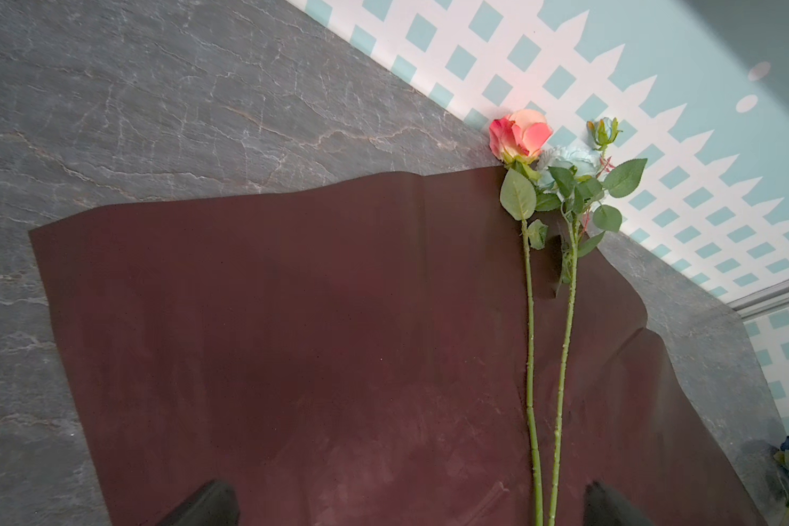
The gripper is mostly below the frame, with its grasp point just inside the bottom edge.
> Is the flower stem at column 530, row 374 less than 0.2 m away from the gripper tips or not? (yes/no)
no
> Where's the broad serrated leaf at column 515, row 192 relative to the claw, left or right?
right
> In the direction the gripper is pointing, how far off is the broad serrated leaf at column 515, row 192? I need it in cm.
about 37 cm
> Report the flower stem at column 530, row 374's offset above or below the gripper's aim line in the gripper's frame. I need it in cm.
down 12 cm
